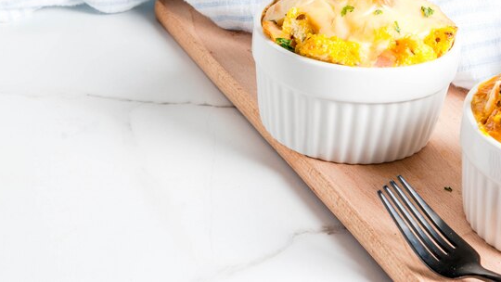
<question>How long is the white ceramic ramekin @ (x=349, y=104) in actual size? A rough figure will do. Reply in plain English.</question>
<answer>Roughly 0.08m.</answer>
